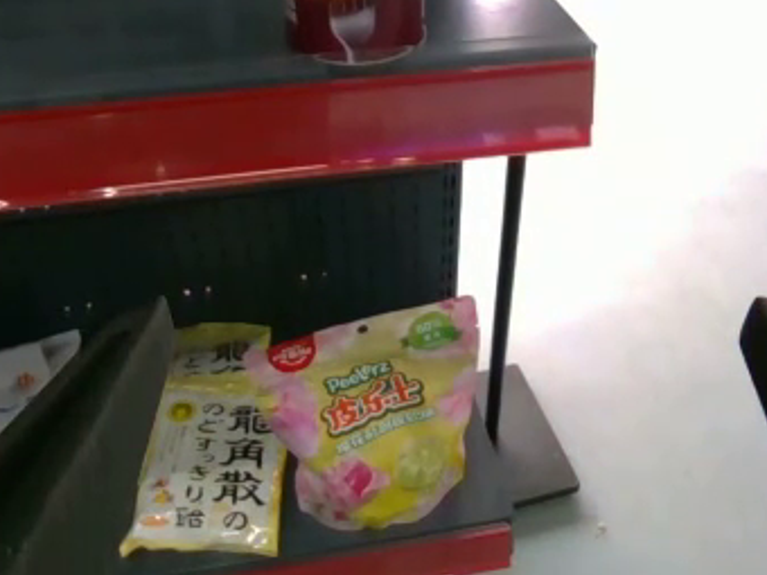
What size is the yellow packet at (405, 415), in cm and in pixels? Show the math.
Physical size: about 15.0 cm
Endpoints: (288, 445), (472, 399)
Size in pixels = sqrt((472 - 288)^2 + (445 - 399)^2) = 190 px
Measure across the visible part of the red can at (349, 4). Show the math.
Physical size: about 5.8 cm
Endpoints: (289, 4), (422, 4)
Size in pixels = 422 - 289 = 133 px
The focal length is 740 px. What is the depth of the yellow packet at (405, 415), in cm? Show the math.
Distance from the camera = focal length * physical size / size in pixels = 740 * 15.0 / 190 = 58.4 cm
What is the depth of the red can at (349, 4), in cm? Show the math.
Distance from the camera = focal length * physical size / size in pixels = 740 * 5.8 / 133 = 32.3 cm
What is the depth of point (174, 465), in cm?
66.4
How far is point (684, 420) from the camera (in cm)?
143.3
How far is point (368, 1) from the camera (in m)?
0.312
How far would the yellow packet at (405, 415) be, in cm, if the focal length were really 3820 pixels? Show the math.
Distance from the camera = focal length * physical size / size in pixels = 3820 * 15.0 / 190 = 301.6 cm
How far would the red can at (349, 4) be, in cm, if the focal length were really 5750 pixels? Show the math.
Distance from the camera = focal length * physical size / size in pixels = 5750 * 5.8 / 133 = 250.8 cm
